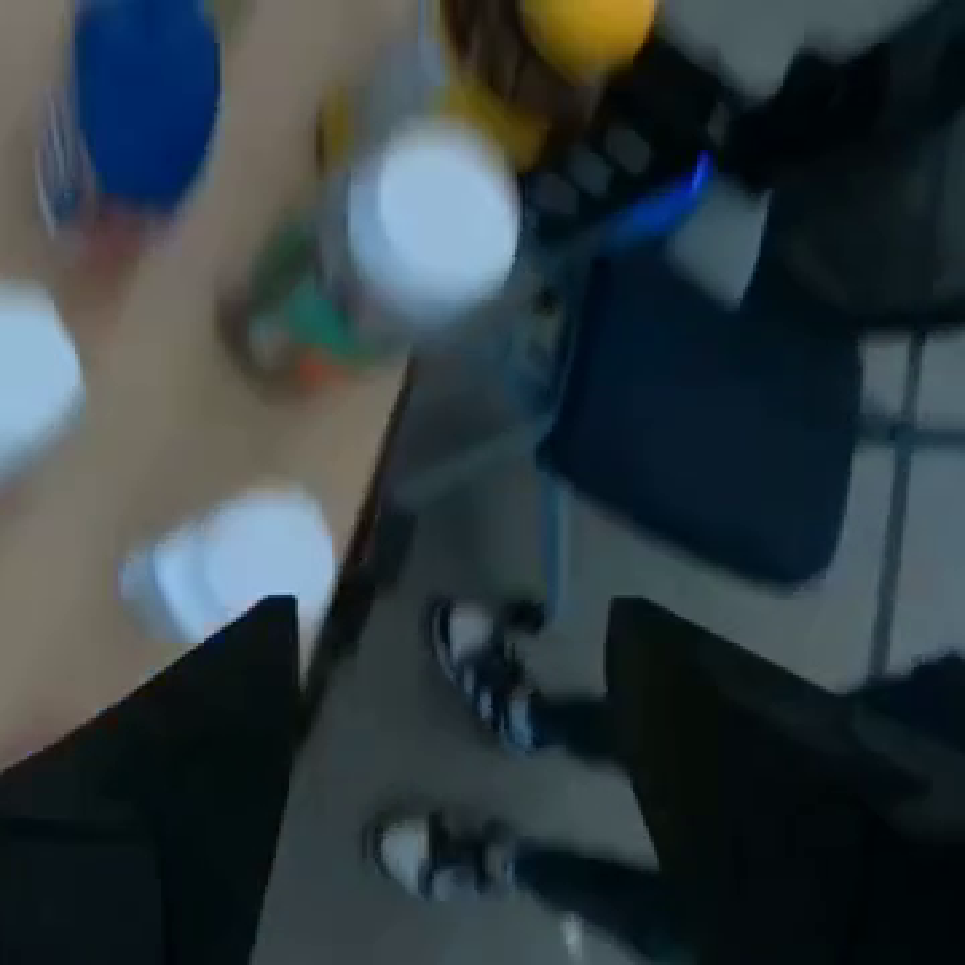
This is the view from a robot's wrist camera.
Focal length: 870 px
Is the pointing axis of your fingers within 2 centimetres of the white cap at (432, 197)? Yes or no?
no
if the hand moves 20 centimetres straight ahead, does it still fall short of the white cap at (432, 197)
Yes or no?
no
